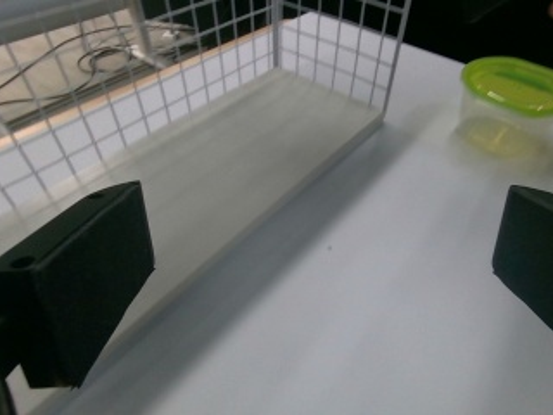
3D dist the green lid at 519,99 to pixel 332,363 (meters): 0.304
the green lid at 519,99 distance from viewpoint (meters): 0.344
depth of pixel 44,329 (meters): 0.062
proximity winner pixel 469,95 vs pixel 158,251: pixel 158,251
